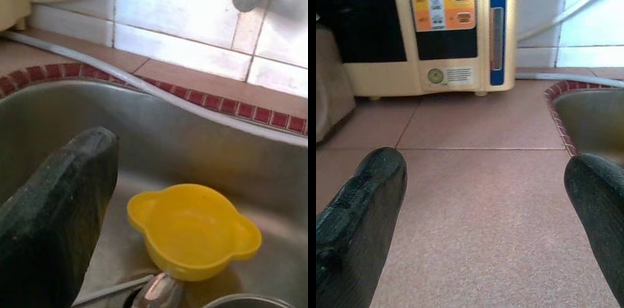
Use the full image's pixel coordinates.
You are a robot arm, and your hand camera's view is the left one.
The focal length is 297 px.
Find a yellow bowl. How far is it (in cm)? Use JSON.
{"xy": [193, 230], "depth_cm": 32.9}
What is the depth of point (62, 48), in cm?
36.3
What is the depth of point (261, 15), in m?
0.355
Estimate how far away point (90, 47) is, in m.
0.407
